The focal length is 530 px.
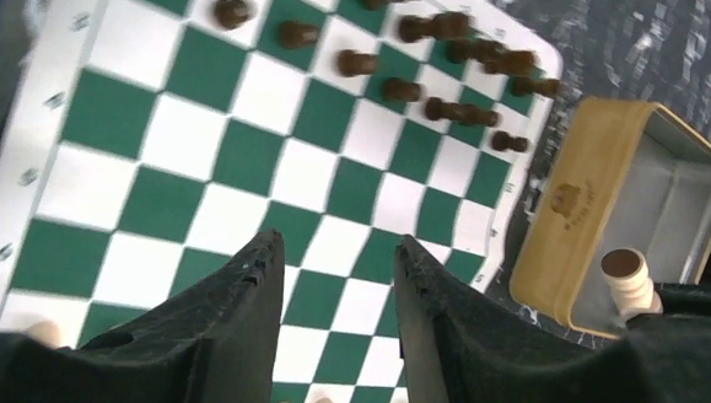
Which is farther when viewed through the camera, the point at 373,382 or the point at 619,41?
the point at 619,41

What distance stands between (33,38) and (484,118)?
0.261m

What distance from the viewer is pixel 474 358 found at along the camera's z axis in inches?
2.49

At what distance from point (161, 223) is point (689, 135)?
0.419m

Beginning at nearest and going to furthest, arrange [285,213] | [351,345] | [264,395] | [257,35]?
[264,395] < [257,35] < [285,213] < [351,345]

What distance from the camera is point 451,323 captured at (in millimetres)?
82

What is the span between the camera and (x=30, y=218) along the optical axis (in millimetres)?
240

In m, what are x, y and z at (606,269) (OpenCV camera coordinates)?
(0.099, 0.027, 0.212)

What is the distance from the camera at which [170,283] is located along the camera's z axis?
0.284 meters

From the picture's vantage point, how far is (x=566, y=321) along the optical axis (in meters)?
0.398

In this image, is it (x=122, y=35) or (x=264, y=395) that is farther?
(x=122, y=35)

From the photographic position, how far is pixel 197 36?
260 mm

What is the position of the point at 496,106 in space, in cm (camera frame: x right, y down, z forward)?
(10.2, -6.9, 38.3)

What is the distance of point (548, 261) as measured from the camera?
41.4 centimetres

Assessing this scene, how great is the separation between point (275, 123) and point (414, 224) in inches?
4.90

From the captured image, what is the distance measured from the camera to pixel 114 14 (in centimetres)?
23.8

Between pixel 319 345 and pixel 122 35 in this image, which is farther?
pixel 319 345

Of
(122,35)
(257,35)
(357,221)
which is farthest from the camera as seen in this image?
(357,221)

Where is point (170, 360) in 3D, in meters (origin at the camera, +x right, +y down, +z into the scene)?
(-0.019, 0.016, 0.055)

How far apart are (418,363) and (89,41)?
21.8cm

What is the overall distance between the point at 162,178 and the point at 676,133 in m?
0.412

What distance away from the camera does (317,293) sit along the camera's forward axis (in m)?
0.337

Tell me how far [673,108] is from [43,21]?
0.530 metres
